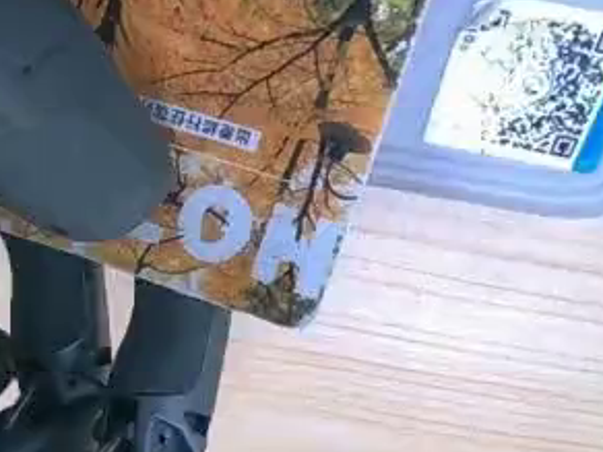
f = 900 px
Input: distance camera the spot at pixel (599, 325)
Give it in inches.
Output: Close to 7.2 inches.
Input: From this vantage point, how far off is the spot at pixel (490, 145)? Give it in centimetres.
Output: 13.3 centimetres or so.
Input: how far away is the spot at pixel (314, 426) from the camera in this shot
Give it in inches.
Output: Around 7.9 inches.
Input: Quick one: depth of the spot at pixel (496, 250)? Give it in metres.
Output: Depth: 0.176 metres.
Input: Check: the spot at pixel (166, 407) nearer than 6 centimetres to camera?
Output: nope
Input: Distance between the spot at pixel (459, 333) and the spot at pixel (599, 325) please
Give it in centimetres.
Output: 2.6 centimetres
